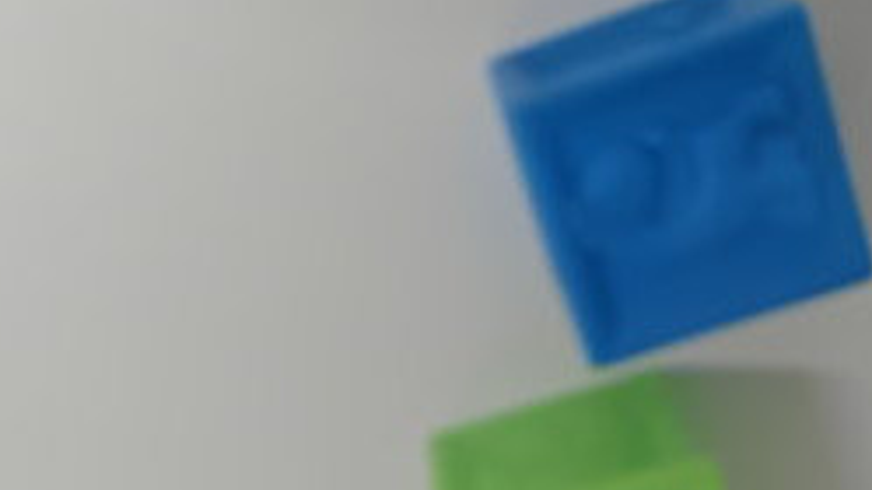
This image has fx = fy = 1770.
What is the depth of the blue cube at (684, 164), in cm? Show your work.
Physical size: about 5.4 cm
Endpoints: (538, 212), (831, 116)
Apparent size = sqrt((831 - 538)^2 + (212 - 116)^2) = 308 px
Distance = focal length * physical size / apparent size = 1770 * 5.4 / 308 = 31.0 cm
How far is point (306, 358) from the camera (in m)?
0.382
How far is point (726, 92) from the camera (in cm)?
31.8
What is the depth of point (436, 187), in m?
0.372
